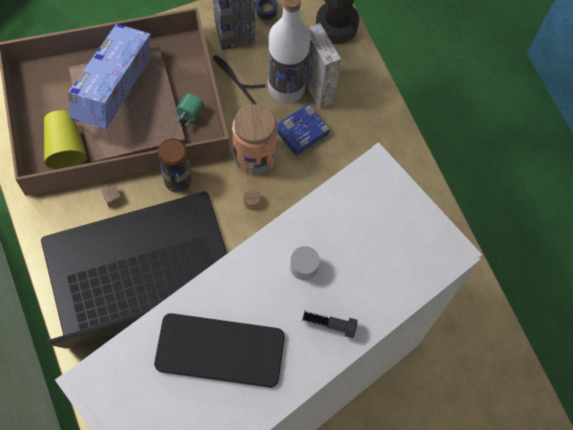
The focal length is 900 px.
From the cylinder located at (252, 199) to the laptop located at (128, 265) it is 0.26 m.
The image puts the laptop located at (128, 265) at a depth of 1.66 m.
Along the camera's viewing axis, the cup located at (62, 141) is 1.68 m out.
Taking the box located at (109, 76) as the reference, the spot at pixel (136, 15) is farther away by 0.98 m.
The distance between the camera and the cylinder located at (252, 199) comes out to 1.70 m.
The depth of the spot at pixel (460, 383) is 1.62 m.
The straight-line distance between the cup located at (62, 141) and the box located at (109, 76) is 0.15 m.
In camera coordinates, the spot at pixel (528, 347) has a depth of 1.64 m.
